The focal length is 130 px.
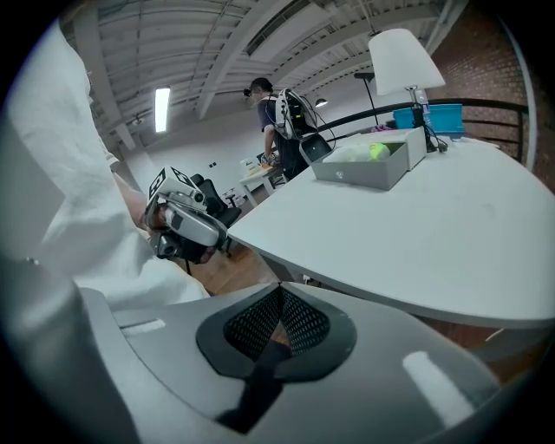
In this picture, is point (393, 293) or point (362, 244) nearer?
point (393, 293)

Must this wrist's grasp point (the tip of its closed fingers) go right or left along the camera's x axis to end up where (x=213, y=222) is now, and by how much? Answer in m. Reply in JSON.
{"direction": "left", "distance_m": 0.104}

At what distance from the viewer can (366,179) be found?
0.781ft

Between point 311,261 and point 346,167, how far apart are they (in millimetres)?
227

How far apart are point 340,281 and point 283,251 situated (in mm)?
105

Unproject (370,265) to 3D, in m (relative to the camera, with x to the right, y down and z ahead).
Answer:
(0.105, 0.054, 0.128)

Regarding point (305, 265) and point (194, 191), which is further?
point (194, 191)

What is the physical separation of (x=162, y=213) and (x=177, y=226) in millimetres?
48

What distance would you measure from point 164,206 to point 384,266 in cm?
30.8

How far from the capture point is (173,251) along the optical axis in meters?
0.19

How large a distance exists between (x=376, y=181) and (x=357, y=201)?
0.06 meters

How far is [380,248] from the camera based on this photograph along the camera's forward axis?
0.14 meters

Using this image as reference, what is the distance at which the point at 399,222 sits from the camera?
14.8 centimetres

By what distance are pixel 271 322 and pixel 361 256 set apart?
12.6 centimetres

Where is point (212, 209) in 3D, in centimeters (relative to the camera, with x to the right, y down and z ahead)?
(-99.4, -14.2, 183.7)

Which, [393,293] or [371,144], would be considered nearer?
[393,293]

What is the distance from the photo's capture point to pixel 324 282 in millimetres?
150

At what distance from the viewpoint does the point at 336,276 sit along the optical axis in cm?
14.0

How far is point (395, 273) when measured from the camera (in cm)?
10.5

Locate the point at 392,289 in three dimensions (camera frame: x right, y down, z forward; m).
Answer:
(0.111, 0.069, 0.096)

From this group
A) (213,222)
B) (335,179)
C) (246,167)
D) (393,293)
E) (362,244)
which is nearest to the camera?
(393,293)

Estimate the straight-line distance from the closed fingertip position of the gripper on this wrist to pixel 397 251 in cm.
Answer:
14.8

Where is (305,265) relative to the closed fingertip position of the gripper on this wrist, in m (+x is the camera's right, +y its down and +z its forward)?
(0.043, 0.011, 0.066)

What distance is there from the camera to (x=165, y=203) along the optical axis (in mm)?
167

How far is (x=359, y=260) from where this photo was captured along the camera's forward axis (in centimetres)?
14.0

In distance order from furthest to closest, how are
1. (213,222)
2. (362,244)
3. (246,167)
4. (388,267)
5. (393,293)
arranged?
(246,167)
(213,222)
(362,244)
(388,267)
(393,293)
